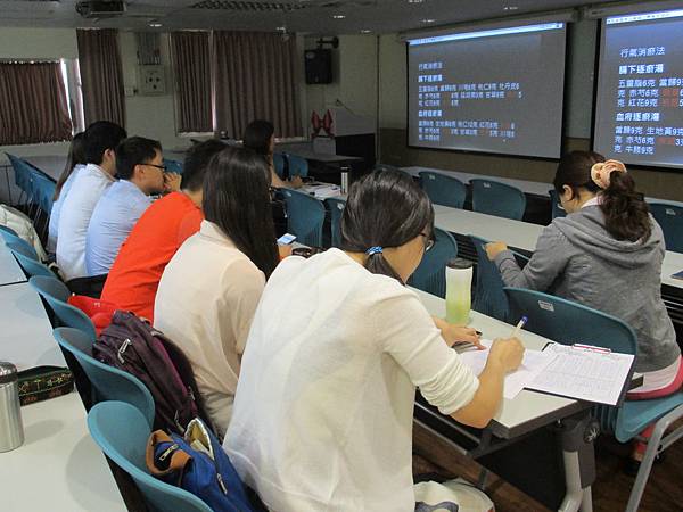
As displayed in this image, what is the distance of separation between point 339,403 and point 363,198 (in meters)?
0.44

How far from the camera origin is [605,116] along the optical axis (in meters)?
6.02

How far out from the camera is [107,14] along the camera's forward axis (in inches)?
203

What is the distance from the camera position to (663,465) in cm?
245

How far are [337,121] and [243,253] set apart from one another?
21.3 ft

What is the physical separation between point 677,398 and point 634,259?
1.60 feet

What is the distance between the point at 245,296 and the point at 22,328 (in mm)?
1018

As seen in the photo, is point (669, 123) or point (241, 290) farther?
point (669, 123)

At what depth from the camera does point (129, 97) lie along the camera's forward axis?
25.4ft

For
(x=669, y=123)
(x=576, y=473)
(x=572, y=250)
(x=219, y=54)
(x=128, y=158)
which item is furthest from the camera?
(x=219, y=54)

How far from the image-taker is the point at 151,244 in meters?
2.34

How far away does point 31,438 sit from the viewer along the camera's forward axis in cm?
149

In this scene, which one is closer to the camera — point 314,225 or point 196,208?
point 196,208

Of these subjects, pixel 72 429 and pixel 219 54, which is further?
pixel 219 54

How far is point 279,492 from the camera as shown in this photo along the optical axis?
4.09ft

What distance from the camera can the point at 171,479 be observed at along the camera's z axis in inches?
45.9

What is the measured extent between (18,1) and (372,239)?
491 centimetres

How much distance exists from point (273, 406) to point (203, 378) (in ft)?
1.77

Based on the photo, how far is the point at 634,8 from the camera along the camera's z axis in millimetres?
5500

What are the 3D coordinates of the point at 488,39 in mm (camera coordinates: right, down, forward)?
(1622, -2386, 6938)

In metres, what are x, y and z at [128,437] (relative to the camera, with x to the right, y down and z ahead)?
(-0.40, 0.34, 1.19)

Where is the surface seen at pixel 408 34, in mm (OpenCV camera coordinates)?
(840, -2792, 7953)

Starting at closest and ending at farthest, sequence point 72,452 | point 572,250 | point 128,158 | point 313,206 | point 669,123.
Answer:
1. point 72,452
2. point 572,250
3. point 128,158
4. point 313,206
5. point 669,123
